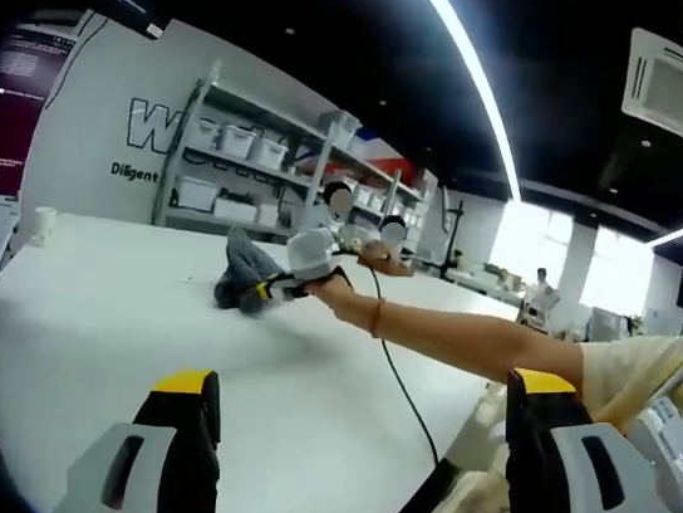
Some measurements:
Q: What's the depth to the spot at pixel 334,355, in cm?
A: about 43.5 cm
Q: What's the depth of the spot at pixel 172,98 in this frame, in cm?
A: about 187.9 cm
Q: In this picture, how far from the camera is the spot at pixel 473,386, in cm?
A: about 41.3 cm
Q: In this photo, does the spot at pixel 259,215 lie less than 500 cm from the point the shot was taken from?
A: yes
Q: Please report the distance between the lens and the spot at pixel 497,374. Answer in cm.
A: about 27.5 cm
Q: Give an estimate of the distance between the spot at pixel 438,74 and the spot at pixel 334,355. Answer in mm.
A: about 3144 mm
